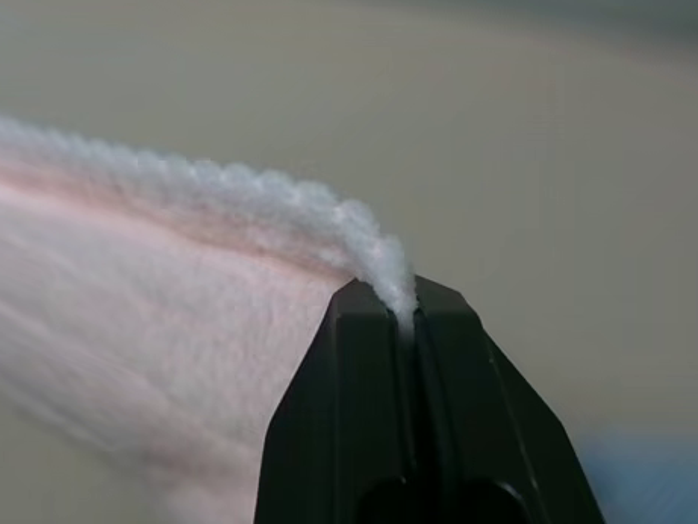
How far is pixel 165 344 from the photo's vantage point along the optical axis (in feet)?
0.377

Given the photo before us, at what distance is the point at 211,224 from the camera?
10.6cm

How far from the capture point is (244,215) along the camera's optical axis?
3.93 inches

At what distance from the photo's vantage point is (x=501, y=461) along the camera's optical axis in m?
0.062

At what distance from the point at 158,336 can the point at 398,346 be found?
0.059 metres

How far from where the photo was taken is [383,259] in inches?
3.62

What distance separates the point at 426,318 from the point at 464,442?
19mm

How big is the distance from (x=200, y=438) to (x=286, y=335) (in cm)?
2.5

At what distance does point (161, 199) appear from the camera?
11.2 cm

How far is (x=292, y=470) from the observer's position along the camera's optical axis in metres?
0.063

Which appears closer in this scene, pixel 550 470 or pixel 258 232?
pixel 550 470

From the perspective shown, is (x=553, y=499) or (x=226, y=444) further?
(x=226, y=444)

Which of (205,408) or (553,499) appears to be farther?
(205,408)

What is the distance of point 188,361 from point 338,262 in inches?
1.51

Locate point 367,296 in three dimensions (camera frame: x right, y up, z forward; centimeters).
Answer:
(0.3, -0.5, 8.5)

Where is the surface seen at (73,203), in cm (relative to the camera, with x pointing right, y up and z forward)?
(-5.8, 1.2, 12.3)

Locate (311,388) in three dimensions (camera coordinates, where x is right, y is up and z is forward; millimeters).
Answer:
(-5, -15, 71)

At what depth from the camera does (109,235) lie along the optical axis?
0.122m

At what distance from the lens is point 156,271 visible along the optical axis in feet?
0.387
